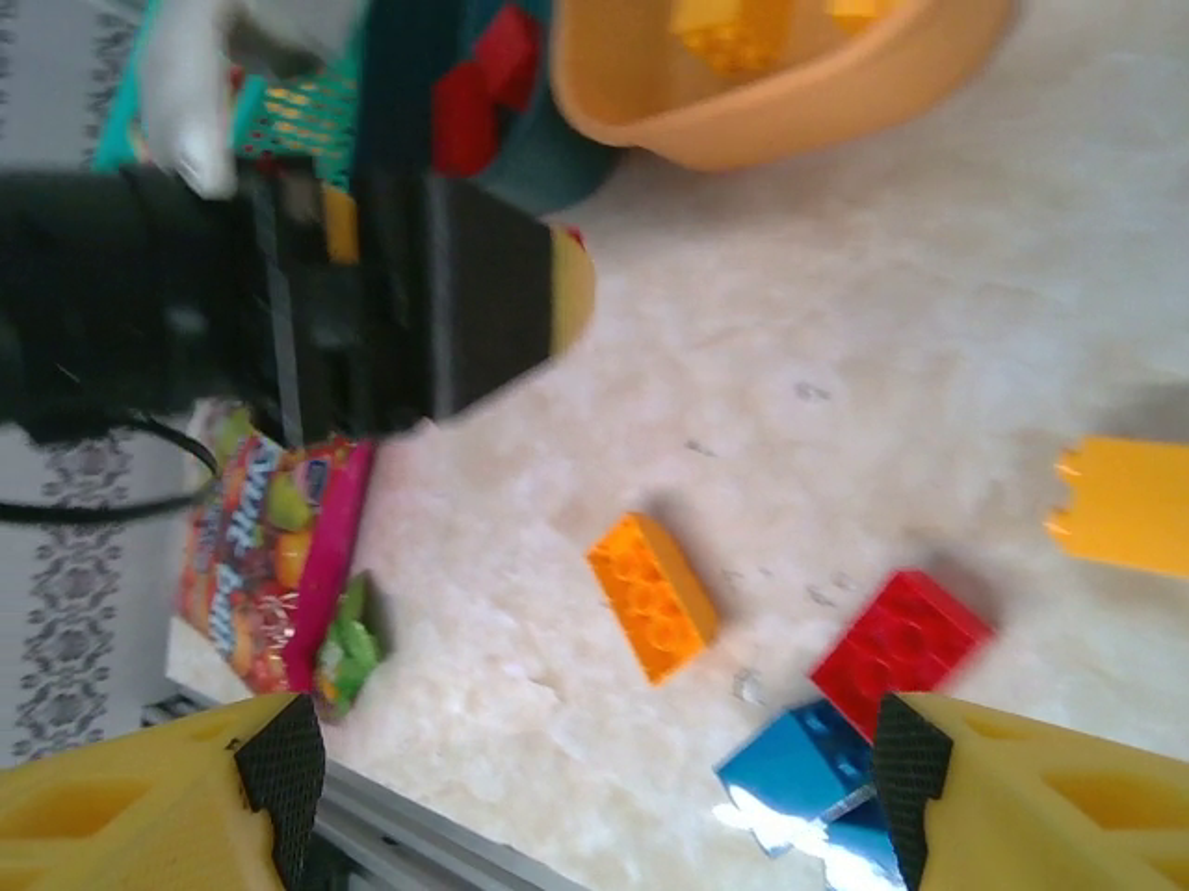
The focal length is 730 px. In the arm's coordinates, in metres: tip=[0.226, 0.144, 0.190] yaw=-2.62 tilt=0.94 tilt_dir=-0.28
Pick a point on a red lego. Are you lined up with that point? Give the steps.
Red lego: at (914, 635)
Where the gripper would land if it went straight down: (979, 643)
Offset right in the image ≈ -0.018 m
Offset up in the image ≈ 0.002 m
Image right, in the arm's axes = (cos(yaw), sin(yaw)) = (cos(-2.62), sin(-2.62)) = (-0.867, -0.498)
Image up, in the arm's axes = (-sin(yaw), cos(yaw)) = (0.498, -0.867)
Move = offset right × image right + offset up × image up = -0.018 × (-0.867, -0.498) + 0.002 × (0.498, -0.867) = (0.017, 0.007) m
Target = tip + move = (0.226, 0.144) + (0.017, 0.007) = (0.243, 0.151) m
Length of the move = √(0.017² + 0.007²) = 0.018 m
Lined up (within 0.02 m)? 0.018 < 0.02, so yes
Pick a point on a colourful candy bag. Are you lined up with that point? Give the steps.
Colourful candy bag: at (270, 546)
Where the gripper would land if it went straight down: (979, 643)
Offset right in the image ≈ -0.415 m
Offset up in the image ≈ 0.039 m
Image right, in the arm's axes = (cos(yaw), sin(yaw)) = (cos(-2.62), sin(-2.62)) = (-0.867, -0.498)
Image up, in the arm's axes = (-sin(yaw), cos(yaw)) = (0.498, -0.867)
Move = offset right × image right + offset up × image up = -0.415 × (-0.867, -0.498) + 0.039 × (0.498, -0.867) = (0.379, 0.173) m
Target = tip + move = (0.226, 0.144) + (0.379, 0.173) = (0.605, 0.317) m
Length of the move = √(0.379² + 0.173²) = 0.417 m
Lined up (within 0.02 m)? 0.417 ≥ 0.02, so no
